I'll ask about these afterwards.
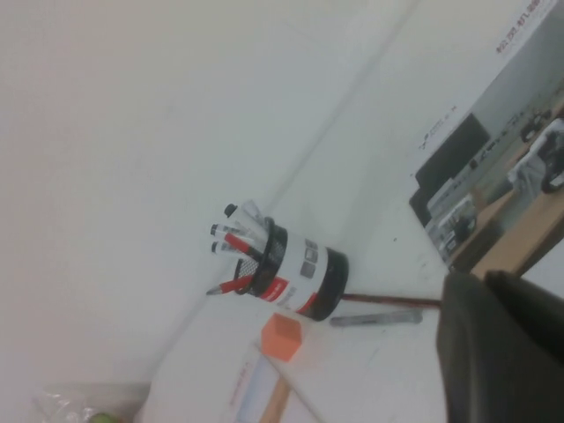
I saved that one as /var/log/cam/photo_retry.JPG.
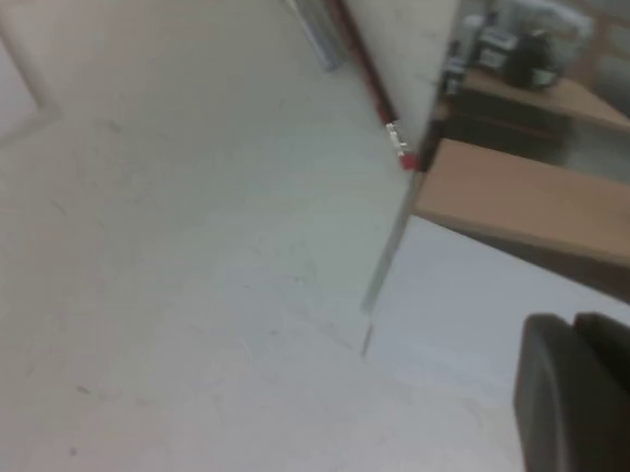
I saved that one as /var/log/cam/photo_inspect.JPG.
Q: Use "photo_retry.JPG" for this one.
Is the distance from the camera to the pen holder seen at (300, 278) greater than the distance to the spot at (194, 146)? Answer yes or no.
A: no
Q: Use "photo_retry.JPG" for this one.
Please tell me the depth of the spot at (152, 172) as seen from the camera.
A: 93 cm
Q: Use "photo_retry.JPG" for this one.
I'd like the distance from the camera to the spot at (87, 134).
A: 88 cm
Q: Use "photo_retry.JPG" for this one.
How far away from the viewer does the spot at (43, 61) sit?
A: 81 cm
